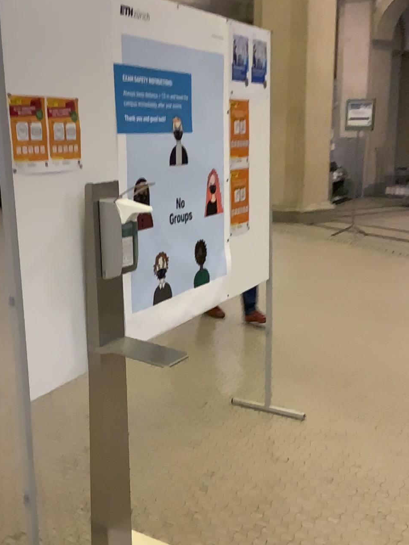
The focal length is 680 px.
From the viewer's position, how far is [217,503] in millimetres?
2743

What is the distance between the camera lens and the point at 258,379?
160 inches

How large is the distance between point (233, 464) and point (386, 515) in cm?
72

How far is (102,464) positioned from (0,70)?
1.28 metres

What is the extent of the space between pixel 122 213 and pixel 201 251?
0.82m

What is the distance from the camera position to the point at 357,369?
422 centimetres

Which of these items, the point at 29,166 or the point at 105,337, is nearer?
the point at 29,166

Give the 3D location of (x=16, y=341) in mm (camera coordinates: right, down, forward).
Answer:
(-520, 190, 1864)

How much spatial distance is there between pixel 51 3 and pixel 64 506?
1.88 m

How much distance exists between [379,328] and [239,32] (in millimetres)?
2752

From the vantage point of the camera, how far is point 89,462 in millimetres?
2259

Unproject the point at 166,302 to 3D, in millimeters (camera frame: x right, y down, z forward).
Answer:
(-147, 117, 2612)

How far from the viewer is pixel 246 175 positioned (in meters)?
3.15

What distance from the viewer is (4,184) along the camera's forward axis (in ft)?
5.86

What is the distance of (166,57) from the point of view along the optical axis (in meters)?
2.44

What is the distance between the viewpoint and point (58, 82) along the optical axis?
6.35 feet

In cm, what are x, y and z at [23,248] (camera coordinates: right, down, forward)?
(-49, -6, 184)

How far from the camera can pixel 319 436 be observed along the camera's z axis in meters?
3.33

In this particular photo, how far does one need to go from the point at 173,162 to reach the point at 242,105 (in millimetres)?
666
